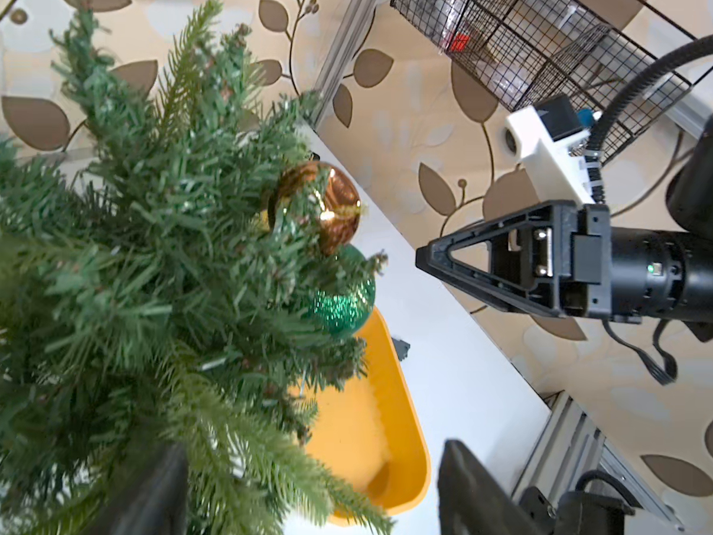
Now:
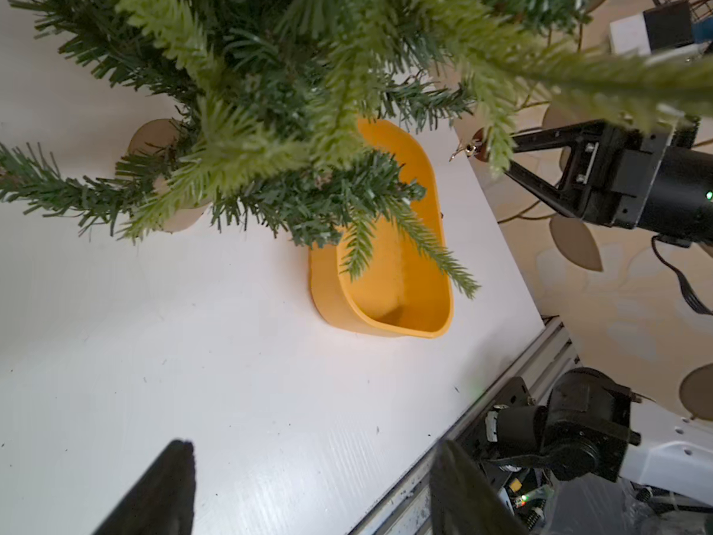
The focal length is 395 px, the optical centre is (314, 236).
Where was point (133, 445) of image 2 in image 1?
out of view
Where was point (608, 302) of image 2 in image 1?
[603, 368]
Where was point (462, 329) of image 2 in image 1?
hidden
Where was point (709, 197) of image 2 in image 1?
moved
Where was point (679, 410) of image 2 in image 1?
out of view
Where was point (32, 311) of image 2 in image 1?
out of view
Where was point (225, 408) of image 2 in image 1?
out of view
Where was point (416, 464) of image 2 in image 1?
out of view
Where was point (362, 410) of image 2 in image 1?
out of view
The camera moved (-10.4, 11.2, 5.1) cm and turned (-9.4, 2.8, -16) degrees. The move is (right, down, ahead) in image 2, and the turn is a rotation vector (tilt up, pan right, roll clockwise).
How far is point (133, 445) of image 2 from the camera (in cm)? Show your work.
Same point in image 1: out of view, so can't triangulate
Depth ≈ 27.6 cm
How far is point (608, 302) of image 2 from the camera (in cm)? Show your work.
Same point in image 1: (603, 368)
Lens distortion: small, but non-square pixels can throw off triangulation
Depth ≈ 65.9 cm
